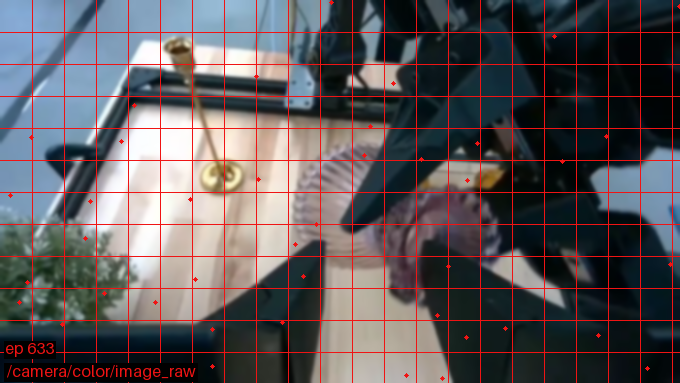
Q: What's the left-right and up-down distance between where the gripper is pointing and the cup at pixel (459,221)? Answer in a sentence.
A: The horizontal and vertical correction to target the cup at pixel (459,221) is 33 millimeters to the right and 3 millimeters up.
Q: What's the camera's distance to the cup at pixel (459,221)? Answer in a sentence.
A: The distance between the lens and the cup at pixel (459,221) is 126 millimeters.
